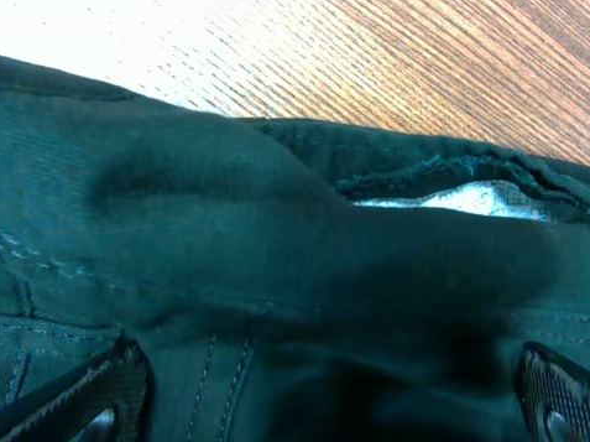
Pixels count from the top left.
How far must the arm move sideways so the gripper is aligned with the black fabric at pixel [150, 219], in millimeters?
left by 42 millimeters

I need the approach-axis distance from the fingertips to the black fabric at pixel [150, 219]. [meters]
about 0.014 meters

